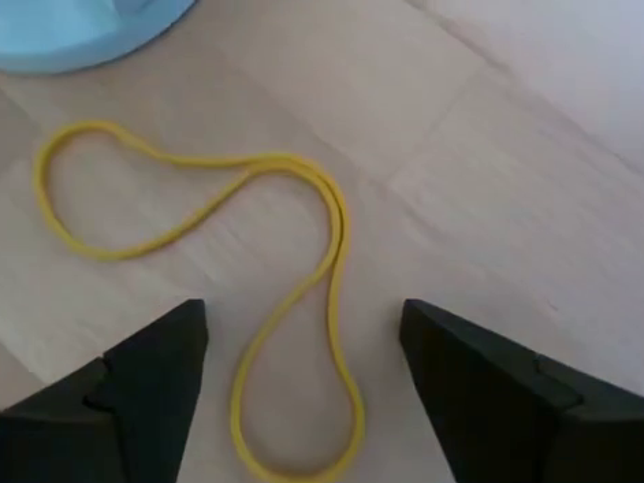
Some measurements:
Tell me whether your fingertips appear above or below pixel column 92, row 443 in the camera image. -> above
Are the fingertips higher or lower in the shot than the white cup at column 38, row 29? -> lower
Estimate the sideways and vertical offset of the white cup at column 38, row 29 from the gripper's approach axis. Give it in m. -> 0.067 to the left and 0.067 up
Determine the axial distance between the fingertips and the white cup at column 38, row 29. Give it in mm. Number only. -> 24
